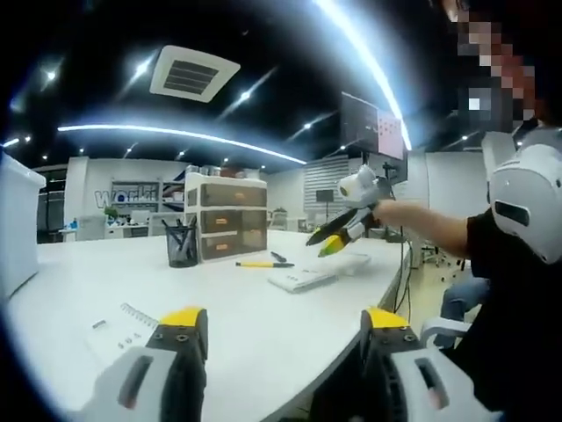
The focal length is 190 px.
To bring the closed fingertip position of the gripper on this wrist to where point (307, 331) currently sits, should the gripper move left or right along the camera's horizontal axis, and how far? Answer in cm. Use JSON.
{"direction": "right", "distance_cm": 2.8}

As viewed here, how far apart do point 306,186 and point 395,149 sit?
4660mm

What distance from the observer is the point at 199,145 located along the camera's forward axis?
13.710ft

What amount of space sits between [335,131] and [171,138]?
152.09 inches

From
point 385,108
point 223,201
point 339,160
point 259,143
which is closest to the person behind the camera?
point 223,201

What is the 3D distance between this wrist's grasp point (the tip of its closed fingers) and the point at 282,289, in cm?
18.5

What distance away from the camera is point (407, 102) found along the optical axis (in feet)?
6.952

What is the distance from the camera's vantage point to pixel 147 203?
12.772 ft

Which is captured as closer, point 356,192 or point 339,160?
point 356,192

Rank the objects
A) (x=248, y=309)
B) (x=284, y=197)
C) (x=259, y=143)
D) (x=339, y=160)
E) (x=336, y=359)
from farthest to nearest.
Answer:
(x=284, y=197) > (x=339, y=160) > (x=259, y=143) > (x=248, y=309) > (x=336, y=359)

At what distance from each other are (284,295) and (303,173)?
5704mm

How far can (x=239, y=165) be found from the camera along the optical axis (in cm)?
593.1

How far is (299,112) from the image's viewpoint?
3055 millimetres

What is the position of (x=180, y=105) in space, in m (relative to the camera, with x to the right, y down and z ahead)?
(-1.809, -2.031, 2.360)

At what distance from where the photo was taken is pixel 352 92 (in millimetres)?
2297

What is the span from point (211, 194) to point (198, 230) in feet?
0.321

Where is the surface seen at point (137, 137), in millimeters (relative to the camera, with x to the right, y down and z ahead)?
(-3425, -1988, 2935)

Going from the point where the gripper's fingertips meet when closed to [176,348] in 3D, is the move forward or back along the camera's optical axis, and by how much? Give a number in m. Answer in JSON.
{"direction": "back", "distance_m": 0.072}

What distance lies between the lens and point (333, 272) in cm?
35.0

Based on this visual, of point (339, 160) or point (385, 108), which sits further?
point (339, 160)

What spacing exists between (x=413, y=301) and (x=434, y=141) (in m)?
4.086

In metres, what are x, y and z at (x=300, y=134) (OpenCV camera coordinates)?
(0.375, -2.096, 4.004)

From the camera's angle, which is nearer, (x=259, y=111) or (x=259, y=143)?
(x=259, y=111)

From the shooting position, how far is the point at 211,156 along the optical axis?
16.351ft

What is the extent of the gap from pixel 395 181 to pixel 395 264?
5.524ft

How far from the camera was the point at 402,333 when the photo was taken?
6.5 centimetres

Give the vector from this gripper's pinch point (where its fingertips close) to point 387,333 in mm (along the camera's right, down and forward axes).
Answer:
(53, 3, -56)
